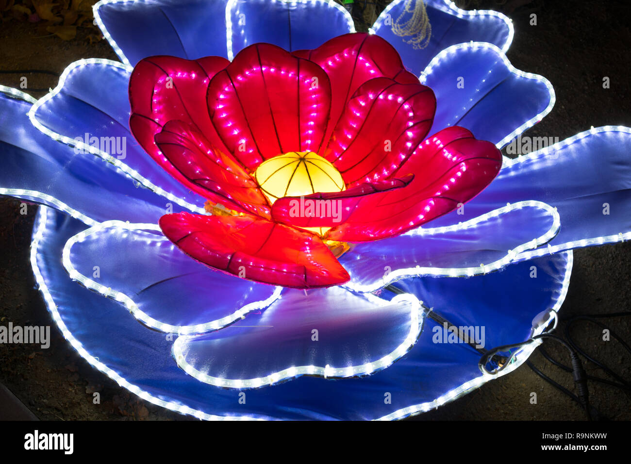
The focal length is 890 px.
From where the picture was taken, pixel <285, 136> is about 2.06 m away.
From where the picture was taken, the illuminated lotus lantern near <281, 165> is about 1.94 m away.
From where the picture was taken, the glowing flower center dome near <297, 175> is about 1.92 m away.
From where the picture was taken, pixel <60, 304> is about 2.09 m away.
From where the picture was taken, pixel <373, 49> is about 2.01 m away.
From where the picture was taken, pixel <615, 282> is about 2.51 m away.
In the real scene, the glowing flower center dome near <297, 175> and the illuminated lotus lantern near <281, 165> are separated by 0.05 m, point to point.
